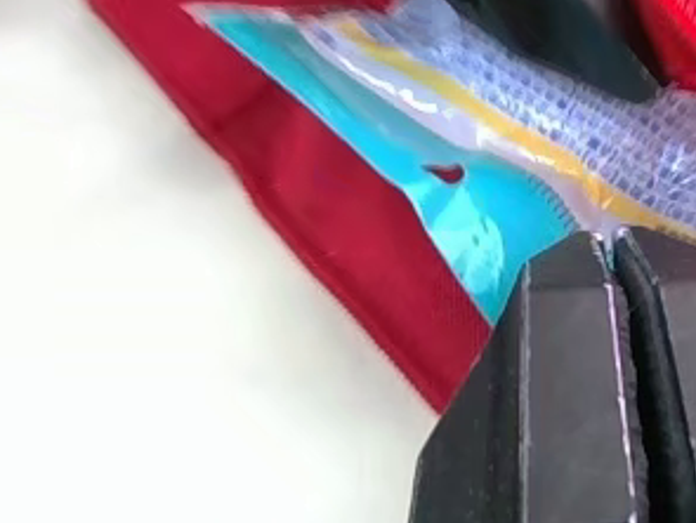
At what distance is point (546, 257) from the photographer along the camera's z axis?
81mm

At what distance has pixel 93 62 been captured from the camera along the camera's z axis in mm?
196

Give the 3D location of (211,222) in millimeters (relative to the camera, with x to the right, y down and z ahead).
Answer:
(-23, -7, 167)

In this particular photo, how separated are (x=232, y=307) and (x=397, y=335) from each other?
0.098ft

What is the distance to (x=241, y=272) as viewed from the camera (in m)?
0.160

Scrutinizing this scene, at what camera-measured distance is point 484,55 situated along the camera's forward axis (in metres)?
0.134

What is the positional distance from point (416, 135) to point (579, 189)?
2.7cm

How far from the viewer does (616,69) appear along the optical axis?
0.382 feet

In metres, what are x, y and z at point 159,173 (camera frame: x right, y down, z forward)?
(-0.034, -0.017, 0.176)

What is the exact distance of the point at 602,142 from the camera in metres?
0.121

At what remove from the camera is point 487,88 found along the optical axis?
0.131 meters

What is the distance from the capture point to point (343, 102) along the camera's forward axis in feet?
0.461

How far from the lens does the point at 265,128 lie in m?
0.169

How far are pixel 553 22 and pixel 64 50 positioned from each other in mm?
120

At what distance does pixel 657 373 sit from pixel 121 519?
0.331 feet

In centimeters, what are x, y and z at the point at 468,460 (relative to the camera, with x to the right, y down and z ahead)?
(0.9, 1.4, 6.4)
